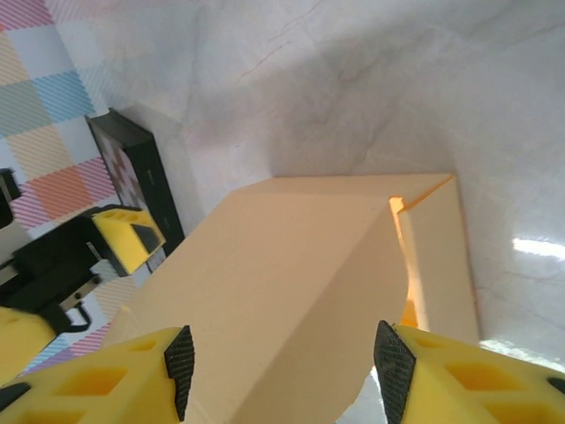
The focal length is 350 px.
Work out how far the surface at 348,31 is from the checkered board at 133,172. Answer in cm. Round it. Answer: 38 centimeters
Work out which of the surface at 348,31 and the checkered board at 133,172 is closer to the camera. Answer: the surface at 348,31
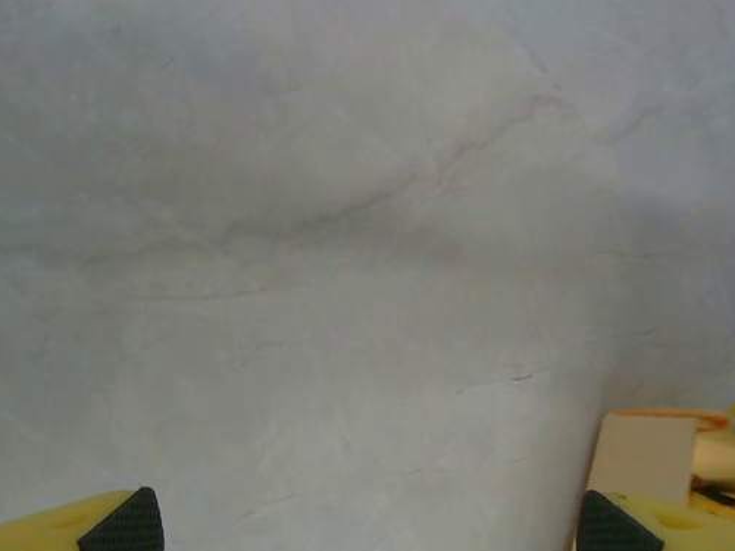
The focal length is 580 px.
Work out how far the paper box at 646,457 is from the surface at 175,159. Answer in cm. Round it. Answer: 17 centimeters
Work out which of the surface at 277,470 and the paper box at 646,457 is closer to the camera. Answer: the surface at 277,470
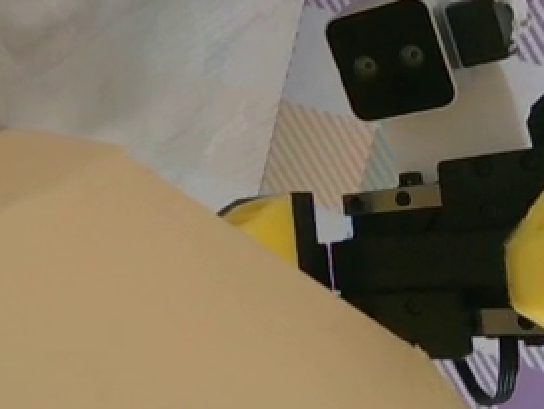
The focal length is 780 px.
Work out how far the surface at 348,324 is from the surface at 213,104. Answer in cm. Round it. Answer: 26 centimeters
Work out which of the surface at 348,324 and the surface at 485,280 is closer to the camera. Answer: the surface at 348,324
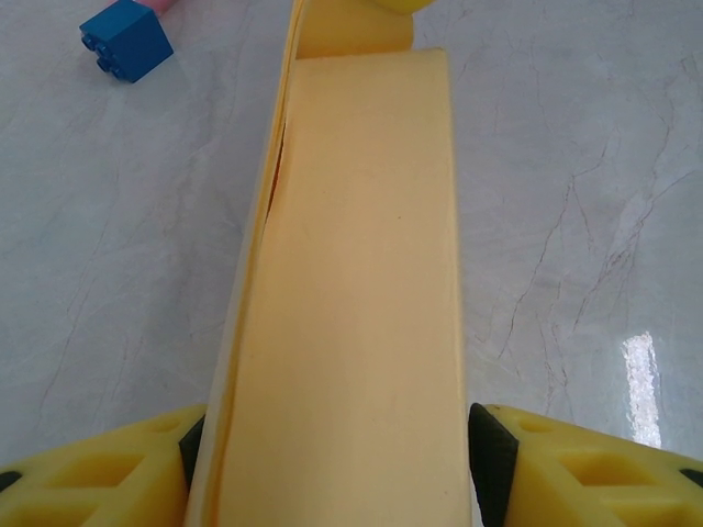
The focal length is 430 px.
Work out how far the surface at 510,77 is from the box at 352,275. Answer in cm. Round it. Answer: 23 centimeters
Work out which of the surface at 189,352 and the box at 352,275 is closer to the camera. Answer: the box at 352,275
